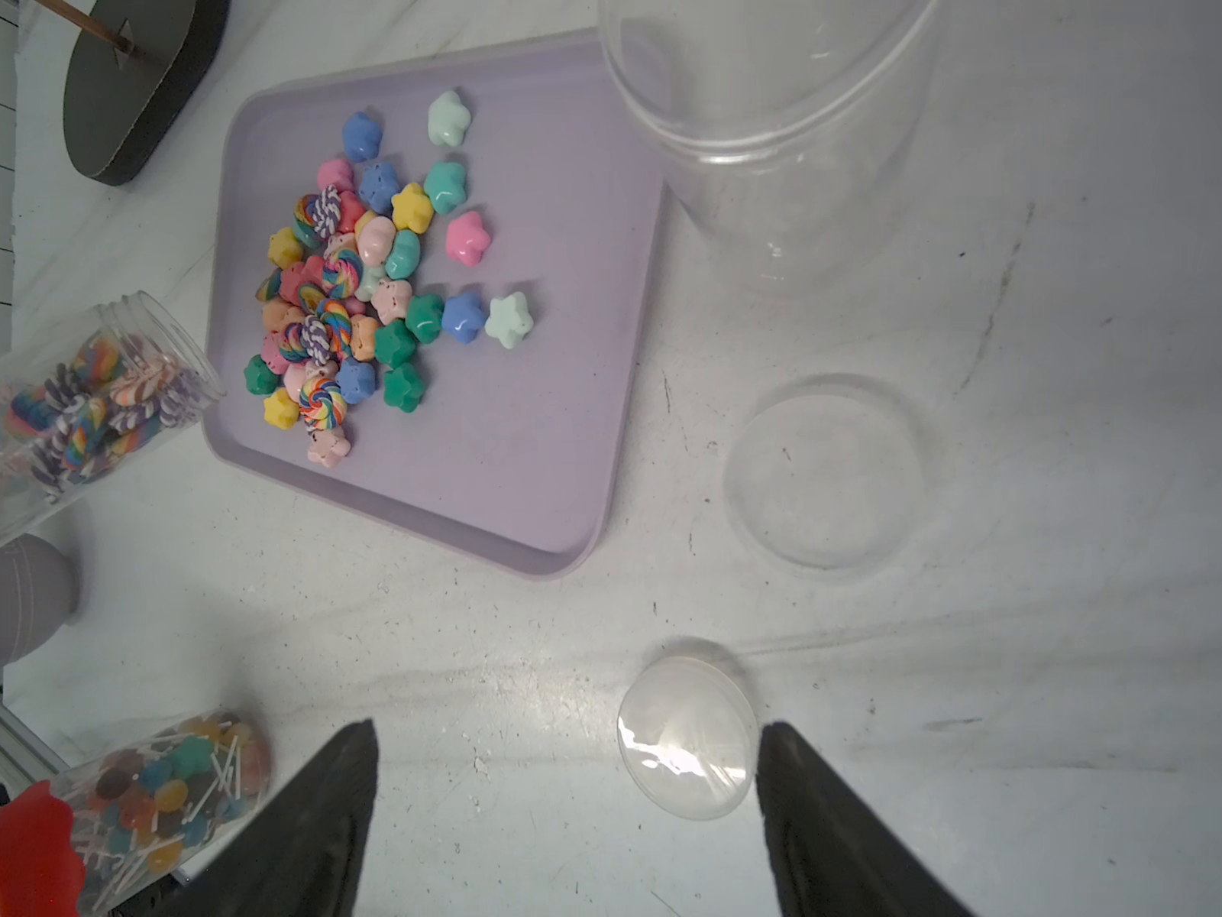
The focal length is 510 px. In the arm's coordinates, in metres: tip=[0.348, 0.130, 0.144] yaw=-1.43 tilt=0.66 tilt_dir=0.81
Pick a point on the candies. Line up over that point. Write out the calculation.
Candies: pixel (360, 293)
Where the gripper would land: (705, 603)
Gap right in the image ≈ -0.180 m
Gap up in the image ≈ 0.141 m
Image right, in the arm's axes = (cos(yaw), sin(yaw)) = (cos(-1.43), sin(-1.43)) = (0.140, -0.990)
Image up, in the arm's axes = (-sin(yaw), cos(yaw)) = (0.990, 0.140)
Move = gap right · image right + gap up · image up = -0.180 · (0.140, -0.990) + 0.141 · (0.990, 0.140) = (0.114, 0.198) m
Goal = tip + move = (0.348, 0.130) + (0.114, 0.198) = (0.462, 0.328) m
Length of the move = √(0.114² + 0.198²) = 0.228 m
Lined up before the move (within 0.02 m)? 0.228 ≥ 0.02, so no
